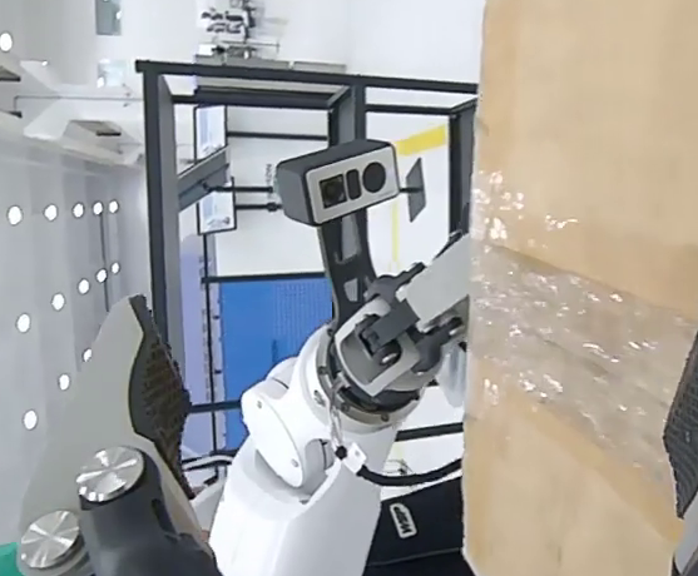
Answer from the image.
### Could you estimate how far point (504, 289) is from the camera? Give it in inches. Round it.
9

### Could you estimate how far point (115, 487) is from the camera? Give it in inches. Round it.
3

### Could you estimate how far point (407, 531) is from the camera? Give it in inches. Round it.
28

### Could you estimate how far point (49, 561) is from the camera? Give it in inches. Round it.
3

### Could you estimate how far point (662, 554) is from the camera? Give it in inches. Round it.
6

### Could you estimate how far point (268, 492) is from the camera? Give it in inches. Round it.
17

### How far does point (407, 531) sit from point (504, 289)? Give it in inches. Round it.
23

### Depth reading at point (651, 129)? Give it in inches. Round it.
5

